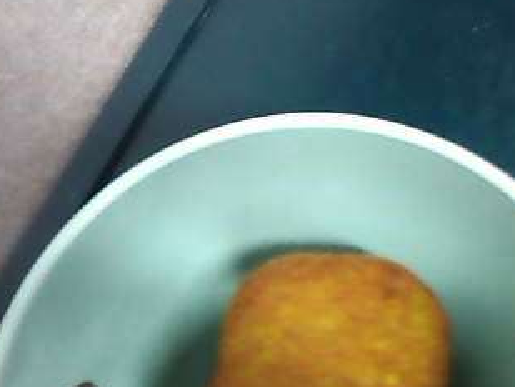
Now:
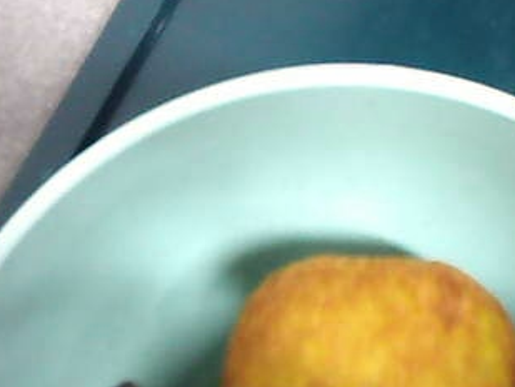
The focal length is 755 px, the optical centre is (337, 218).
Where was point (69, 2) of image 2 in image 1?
[93, 51]
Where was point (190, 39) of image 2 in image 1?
[196, 85]
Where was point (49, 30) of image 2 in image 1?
[75, 74]
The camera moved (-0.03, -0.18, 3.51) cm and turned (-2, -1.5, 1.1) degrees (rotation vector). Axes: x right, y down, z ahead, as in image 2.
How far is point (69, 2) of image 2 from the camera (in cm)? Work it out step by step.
Match in image 1: (93, 51)
Lens distortion: small
Corrected for the turn = (93, 51) rotated by (2, 1.5, -1.1) degrees = (109, 29)
Disparity in x = 109 - 69 = 40 px
Pixels from centre = 109 - 337 = -228 px
Depth = (focal length * move right - pixels from centre * move ahead) / disparity = (755 * (-0.03) - (-228) * 3.51) / 40 = (-22.65 - (-800.28)) / 40 = 777.63 / 40 = 19.4 cm
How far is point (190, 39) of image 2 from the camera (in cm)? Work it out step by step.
Match in image 1: (196, 85)
Lens distortion: small
Corrected for the turn = (196, 85) rotated by (2, 1.5, -1.1) degrees = (213, 61)
Disparity in x = 213 - 190 = 23 px
Pixels from centre = 213 - 337 = -124 px
Depth = (focal length * move right - pixels from centre * move ahead) / disparity = (755 * (-0.03) - (-124) * 3.51) / 23 = (-22.65 - (-435.24)) / 23 = 412.59 / 23 = 17.9 cm
